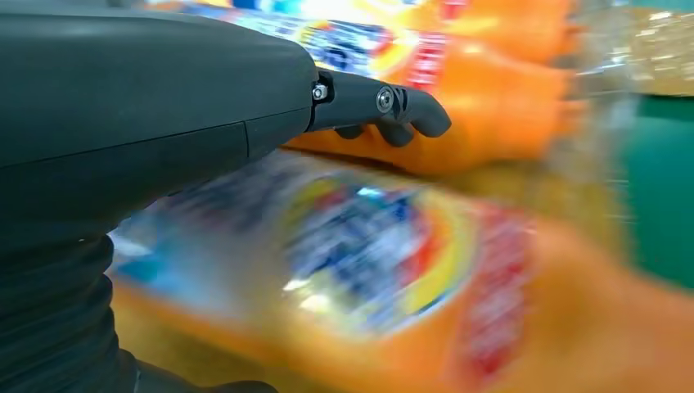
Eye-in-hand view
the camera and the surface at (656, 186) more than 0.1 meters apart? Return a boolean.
true
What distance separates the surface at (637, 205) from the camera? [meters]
0.212 meters
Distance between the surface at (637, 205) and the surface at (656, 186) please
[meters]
0.023 meters
